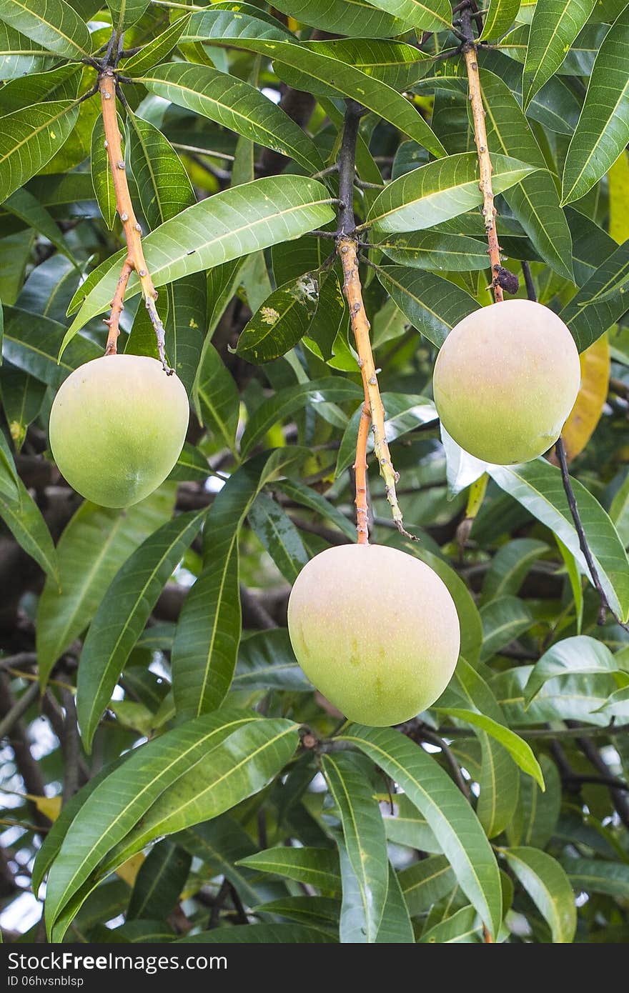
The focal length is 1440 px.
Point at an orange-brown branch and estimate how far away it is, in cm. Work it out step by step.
Location: (367, 371)
Endpoints: (343, 237), (402, 532)
Apparent size = sqrt((402 - 343)^2 + (532 - 237)^2) = 301 px
Physical size ≈ 15.8 cm
Distance from the camera = focal length * physical size / apparent size = 1440 * 15.8 / 301 = 75.6 cm
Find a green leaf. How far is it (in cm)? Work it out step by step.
Location: (214, 236)
Endpoints: (71, 305), (323, 188)
Apparent size = sqrt((323 - 71)^2 + (305 - 188)^2) = 278 px
Physical size ≈ 16.0 cm
Distance from the camera = focal length * physical size / apparent size = 1440 * 16.0 / 278 = 82.9 cm
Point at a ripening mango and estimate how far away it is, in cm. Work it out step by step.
Location: (374, 631)
Endpoints: (322, 552), (423, 709)
Apparent size = sqrt((423 - 322)^2 + (709 - 552)^2) = 187 px
Physical size ≈ 9.6 cm
Distance from the camera = focal length * physical size / apparent size = 1440 * 9.6 / 187 = 73.9 cm
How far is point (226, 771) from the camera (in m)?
1.12
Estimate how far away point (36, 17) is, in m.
0.89
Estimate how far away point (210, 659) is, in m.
1.18
